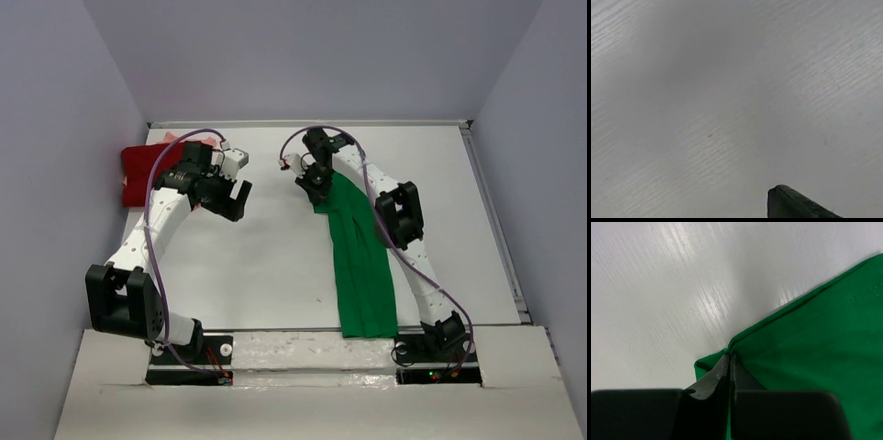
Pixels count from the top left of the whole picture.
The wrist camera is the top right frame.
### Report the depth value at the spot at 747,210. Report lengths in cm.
30.3 centimetres

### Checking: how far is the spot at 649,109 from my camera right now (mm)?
276 millimetres

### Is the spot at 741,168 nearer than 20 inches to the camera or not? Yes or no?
yes

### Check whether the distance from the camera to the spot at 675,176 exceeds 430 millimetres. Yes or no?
no

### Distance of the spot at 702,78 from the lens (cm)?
27.9 centimetres

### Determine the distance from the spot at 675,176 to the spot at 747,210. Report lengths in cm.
5.9 centimetres

